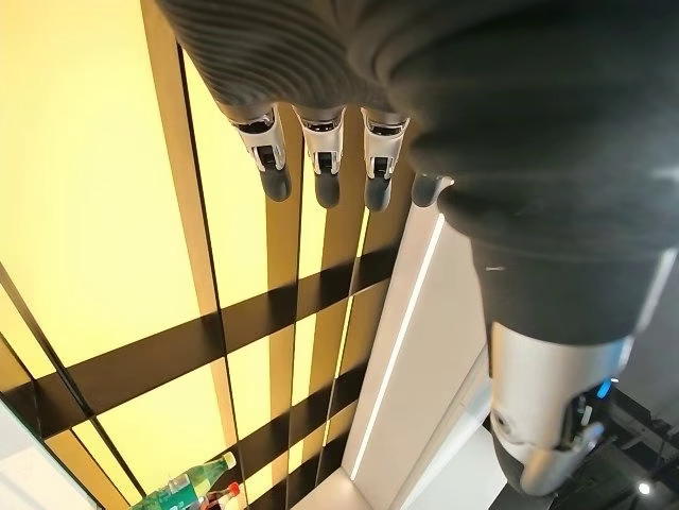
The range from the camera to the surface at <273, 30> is 6.5 centimetres.
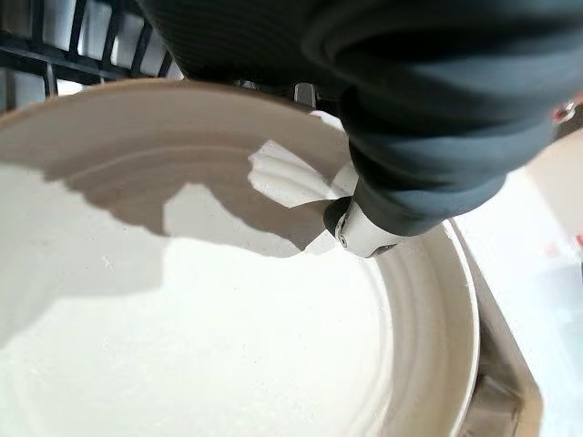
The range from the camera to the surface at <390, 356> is 14.7 centimetres.
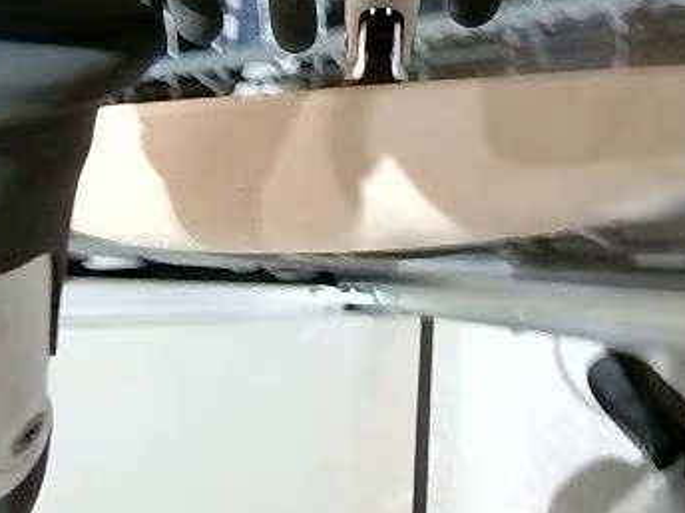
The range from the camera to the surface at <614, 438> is 71.4 centimetres.
